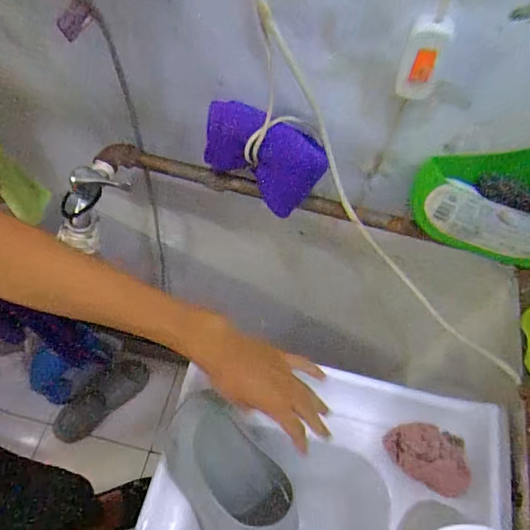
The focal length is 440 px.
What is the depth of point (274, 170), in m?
0.472
